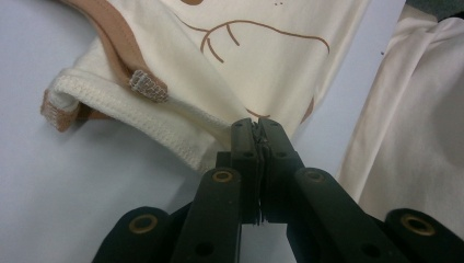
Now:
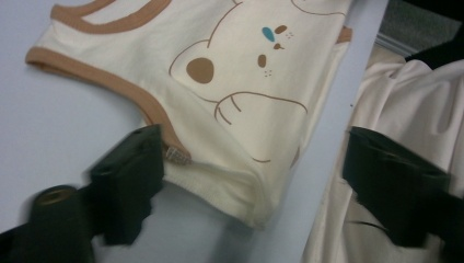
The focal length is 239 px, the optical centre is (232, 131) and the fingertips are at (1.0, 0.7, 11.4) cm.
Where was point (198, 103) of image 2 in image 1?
[180, 28]
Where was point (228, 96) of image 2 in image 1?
[223, 25]
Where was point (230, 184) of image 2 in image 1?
[214, 139]
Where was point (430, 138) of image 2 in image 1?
out of view
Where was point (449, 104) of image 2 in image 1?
out of view
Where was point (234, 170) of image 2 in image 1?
[223, 121]
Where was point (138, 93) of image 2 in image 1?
[94, 1]
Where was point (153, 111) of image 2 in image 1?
[113, 26]
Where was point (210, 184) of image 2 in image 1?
[187, 135]
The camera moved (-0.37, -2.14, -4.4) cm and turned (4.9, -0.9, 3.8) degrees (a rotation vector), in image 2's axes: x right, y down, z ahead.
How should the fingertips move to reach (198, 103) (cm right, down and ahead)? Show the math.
Match in image 1: (180, 28)
Lens distortion: small
Without the rotation = (180, 28) rotated by (-4.9, 0.9, -3.8) degrees = (180, 55)
Shift in y = 55 - 103 = -48 px
Pixels from centre = 55 - 131 = -76 px
Depth = (focal length * move down - pixels from centre * move ahead) / shift = (239 * (-2.14) - (-76) * (-4.4)) / (-48) = (-511.46 - 334.4) / (-48) = -845.86 / (-48) = 17.6 cm
Right of the camera = (x - centre x) * depth / focal length = (198 - 232) * 17.6 / 239 = -2.5 cm
Down from the camera = (y - centre y) * depth / focal length = (103 - 131) * 17.6 / 239 = -2.1 cm
Offset = (right, down, depth) - fingertips = (-2.5, -2.1, 17.6) - (1.0, 0.7, 11.4) = (-3.5, -2.8, 6.2) cm
Would closing now pinch that exact spot? no
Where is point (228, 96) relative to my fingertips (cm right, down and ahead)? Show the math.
Match in image 1: (223, 25)
Lens distortion: small
Without the rotation = (223, 25) rotated by (-4.9, 0.9, -3.8) degrees = (221, 49)
Shift in y = 49 - 96 = -47 px
Pixels from centre = 49 - 131 = -82 px
Depth = (focal length * move down - pixels from centre * move ahead) / shift = (239 * (-2.14) - (-82) * (-4.4)) / (-47) = (-511.46 - 360.8) / (-47) = -872.26 / (-47) = 18.6 cm
Right of the camera = (x - centre x) * depth / focal length = (228 - 232) * 18.6 / 239 = -0.3 cm
Down from the camera = (y - centre y) * depth / focal length = (96 - 131) * 18.6 / 239 = -2.7 cm
Offset = (right, down, depth) - fingertips = (-0.3, -2.7, 18.6) - (1.0, 0.7, 11.4) = (-1.3, -3.4, 7.2) cm
Would closing now pinch that exact spot? no
